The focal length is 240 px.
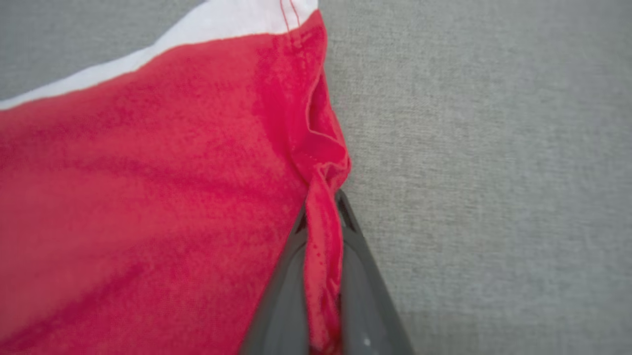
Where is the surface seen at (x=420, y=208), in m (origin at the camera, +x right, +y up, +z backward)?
(0.046, -0.014, -0.107)

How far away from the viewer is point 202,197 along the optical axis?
4.07 inches

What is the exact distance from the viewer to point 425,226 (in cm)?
10.5

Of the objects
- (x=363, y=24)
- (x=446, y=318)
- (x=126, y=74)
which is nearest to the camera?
(x=446, y=318)

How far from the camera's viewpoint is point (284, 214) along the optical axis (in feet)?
0.333

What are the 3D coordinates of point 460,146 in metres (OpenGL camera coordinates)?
(0.069, 0.015, -0.117)

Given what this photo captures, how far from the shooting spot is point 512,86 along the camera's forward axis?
0.422 ft

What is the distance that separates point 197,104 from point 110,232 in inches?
2.61

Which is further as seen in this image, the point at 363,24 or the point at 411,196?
the point at 363,24

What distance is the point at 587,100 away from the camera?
0.128 metres

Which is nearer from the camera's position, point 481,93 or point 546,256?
point 546,256

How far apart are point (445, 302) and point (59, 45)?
0.242m

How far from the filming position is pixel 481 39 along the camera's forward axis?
0.455ft

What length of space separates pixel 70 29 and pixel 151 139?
107 mm

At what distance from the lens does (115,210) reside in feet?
0.333

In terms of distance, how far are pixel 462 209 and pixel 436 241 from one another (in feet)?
0.064

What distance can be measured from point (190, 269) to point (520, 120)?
0.169 m

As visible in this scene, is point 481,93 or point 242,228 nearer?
point 242,228

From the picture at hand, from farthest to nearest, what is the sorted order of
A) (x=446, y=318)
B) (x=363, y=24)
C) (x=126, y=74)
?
(x=363, y=24), (x=126, y=74), (x=446, y=318)

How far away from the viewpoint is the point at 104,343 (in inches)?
3.49

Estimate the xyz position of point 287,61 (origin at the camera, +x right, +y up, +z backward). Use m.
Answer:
(-0.014, 0.055, -0.116)

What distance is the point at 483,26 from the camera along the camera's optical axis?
0.143 meters

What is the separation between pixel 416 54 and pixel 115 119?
0.512 feet
